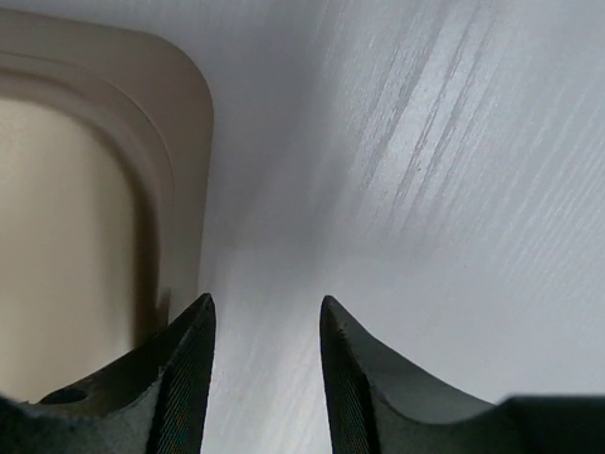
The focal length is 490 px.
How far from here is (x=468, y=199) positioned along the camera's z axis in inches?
6.17

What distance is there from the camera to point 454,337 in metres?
0.182

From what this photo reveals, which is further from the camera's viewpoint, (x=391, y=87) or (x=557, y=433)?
(x=391, y=87)

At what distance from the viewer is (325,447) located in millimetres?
211

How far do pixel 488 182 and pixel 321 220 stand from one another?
52 mm

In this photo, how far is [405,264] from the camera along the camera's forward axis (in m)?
0.168

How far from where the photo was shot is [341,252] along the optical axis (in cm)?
16.6

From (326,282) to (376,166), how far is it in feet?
0.146

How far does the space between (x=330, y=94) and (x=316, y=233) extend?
4.5 centimetres

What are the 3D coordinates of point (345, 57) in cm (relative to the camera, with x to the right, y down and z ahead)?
(1.2, -4.6, 13.8)

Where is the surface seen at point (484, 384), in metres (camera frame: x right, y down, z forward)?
(0.071, 0.061, 0.193)

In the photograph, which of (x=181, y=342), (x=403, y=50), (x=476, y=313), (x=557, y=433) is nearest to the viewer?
(x=557, y=433)

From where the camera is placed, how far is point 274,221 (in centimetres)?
16.1

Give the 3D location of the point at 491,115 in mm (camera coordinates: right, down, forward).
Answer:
(54, -32, 144)

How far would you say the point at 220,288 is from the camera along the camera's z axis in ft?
0.567

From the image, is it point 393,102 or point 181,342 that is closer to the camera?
point 181,342

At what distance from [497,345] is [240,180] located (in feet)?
0.368

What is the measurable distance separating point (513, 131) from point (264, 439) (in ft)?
0.513

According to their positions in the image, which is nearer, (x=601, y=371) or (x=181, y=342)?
(x=181, y=342)

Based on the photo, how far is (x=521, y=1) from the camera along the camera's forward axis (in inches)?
5.16

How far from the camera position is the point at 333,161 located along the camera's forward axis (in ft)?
0.497

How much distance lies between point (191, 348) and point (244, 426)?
4.59 inches

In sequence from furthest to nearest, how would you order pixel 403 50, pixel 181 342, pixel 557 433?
pixel 403 50 → pixel 181 342 → pixel 557 433
